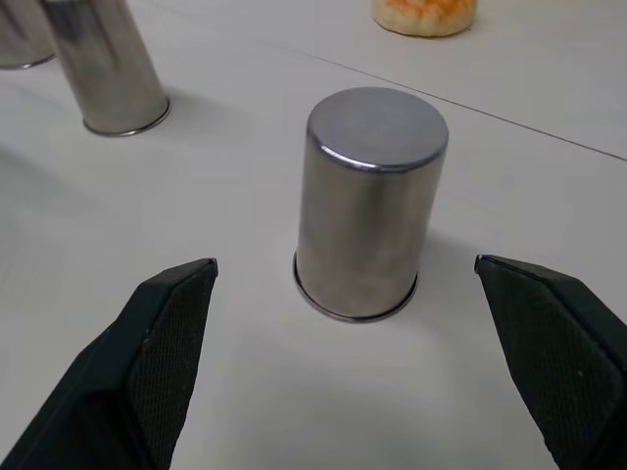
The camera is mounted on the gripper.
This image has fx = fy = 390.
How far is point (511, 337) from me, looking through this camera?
approximately 9 centimeters
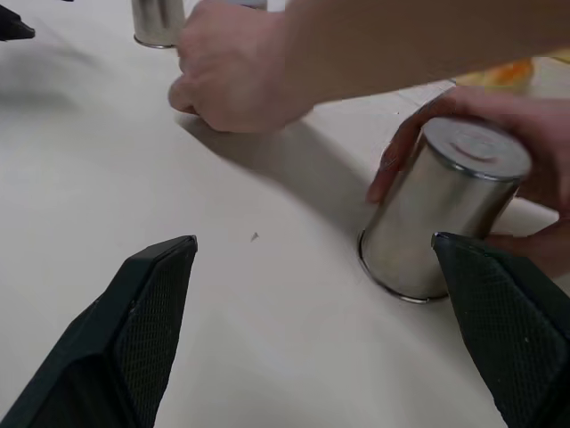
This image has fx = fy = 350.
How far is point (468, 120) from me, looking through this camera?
approximately 16 centimeters
